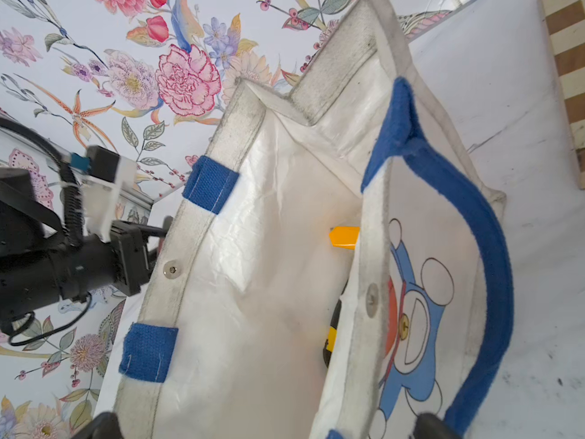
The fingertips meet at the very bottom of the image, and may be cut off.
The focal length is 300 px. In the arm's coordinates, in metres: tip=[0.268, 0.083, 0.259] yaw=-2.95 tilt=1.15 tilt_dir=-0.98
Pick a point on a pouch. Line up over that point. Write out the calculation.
Pouch: pixel (254, 262)
Spot straight below the gripper: (335, 438)
Offset right in the picture ~ -0.102 m
Offset up in the picture ~ 0.142 m
Picture right, in the arm's axes = (cos(yaw), sin(yaw)) = (cos(-2.95), sin(-2.95)) = (-0.982, -0.190)
Picture up, in the arm's axes = (-sin(yaw), cos(yaw)) = (0.190, -0.982)
Move = offset right * picture right + offset up * picture up = -0.102 * (-0.982, -0.190) + 0.142 * (0.190, -0.982) = (0.127, -0.120) m
Goal = tip + move = (0.268, 0.083) + (0.127, -0.120) = (0.395, -0.037) m
Distance to move = sqrt(0.127**2 + (-0.120)**2) = 0.175 m
Lined up before the move (within 0.02 m)? 0.175 >= 0.02, so no
